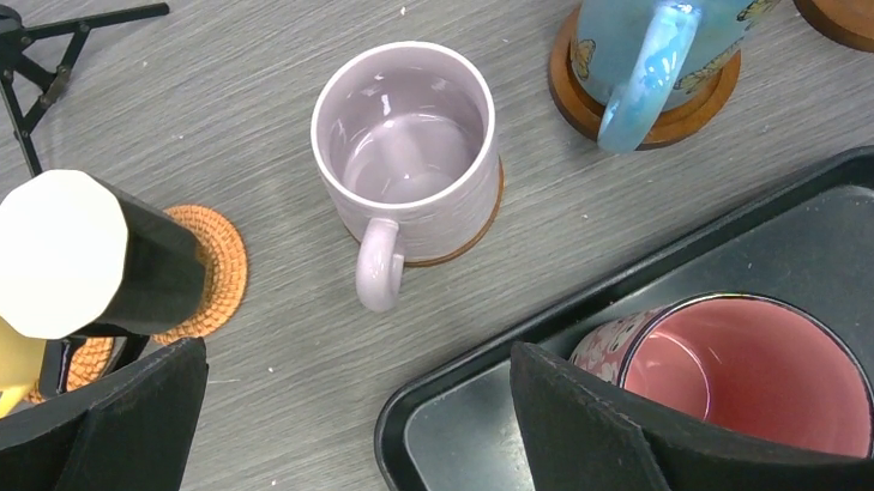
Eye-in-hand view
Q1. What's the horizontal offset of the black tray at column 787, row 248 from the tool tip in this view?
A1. right by 248 mm

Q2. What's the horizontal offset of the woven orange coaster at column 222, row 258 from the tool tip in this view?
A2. left by 96 mm

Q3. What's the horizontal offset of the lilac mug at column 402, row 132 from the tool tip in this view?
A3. right by 26 mm

